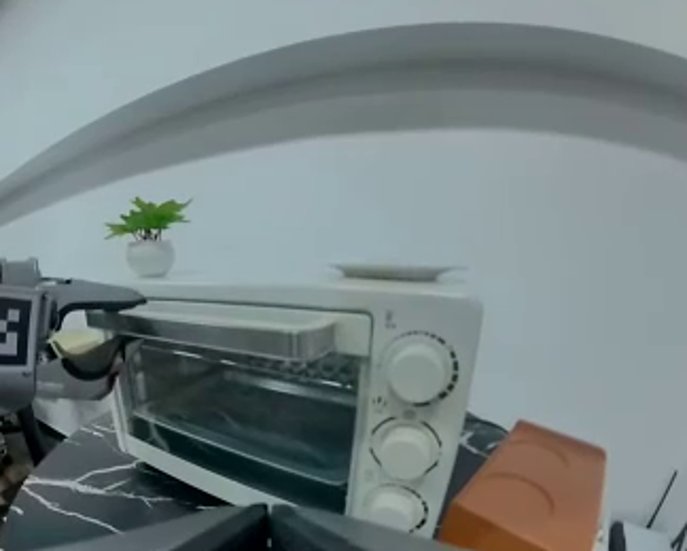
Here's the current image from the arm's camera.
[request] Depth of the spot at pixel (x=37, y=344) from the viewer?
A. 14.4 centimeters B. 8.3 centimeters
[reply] A
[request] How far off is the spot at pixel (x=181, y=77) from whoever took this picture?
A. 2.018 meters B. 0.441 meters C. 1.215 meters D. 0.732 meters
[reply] D
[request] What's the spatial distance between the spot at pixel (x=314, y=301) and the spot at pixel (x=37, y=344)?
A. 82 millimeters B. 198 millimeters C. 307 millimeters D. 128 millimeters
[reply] B
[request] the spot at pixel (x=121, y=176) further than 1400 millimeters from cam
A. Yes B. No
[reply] B
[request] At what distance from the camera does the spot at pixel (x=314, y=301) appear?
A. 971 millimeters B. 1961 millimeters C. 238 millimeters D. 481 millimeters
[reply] C
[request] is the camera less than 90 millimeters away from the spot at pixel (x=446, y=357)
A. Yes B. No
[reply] B
